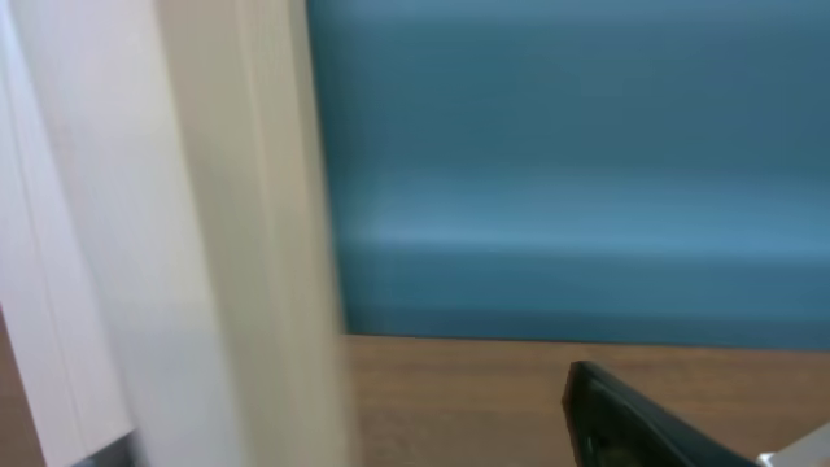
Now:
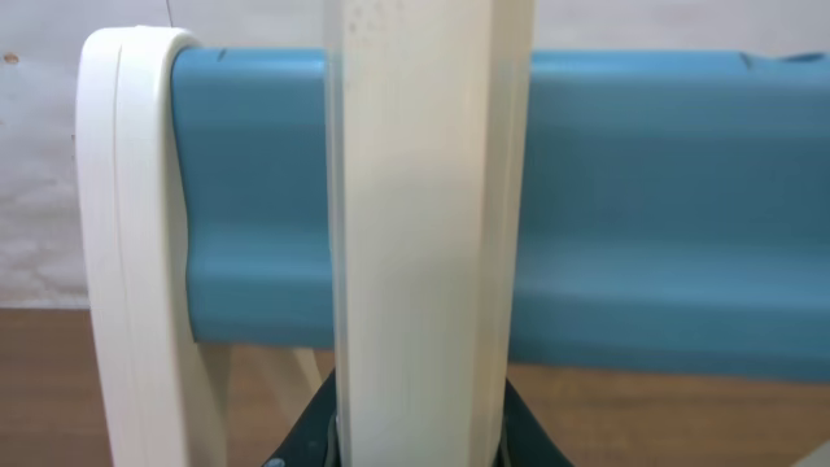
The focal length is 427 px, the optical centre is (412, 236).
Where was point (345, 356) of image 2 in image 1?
moved
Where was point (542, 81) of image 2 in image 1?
out of view
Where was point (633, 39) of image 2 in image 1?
out of view
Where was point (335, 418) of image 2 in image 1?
on the gripper
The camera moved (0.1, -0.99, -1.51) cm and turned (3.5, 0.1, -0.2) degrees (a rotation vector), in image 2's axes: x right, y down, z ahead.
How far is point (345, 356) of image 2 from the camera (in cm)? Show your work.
Same point in image 1: it moved, so can't triangulate
Depth by eye ~ 6.5 cm
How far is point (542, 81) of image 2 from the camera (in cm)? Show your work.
Same point in image 1: out of view, so can't triangulate
Depth by eye ~ 7.7 cm
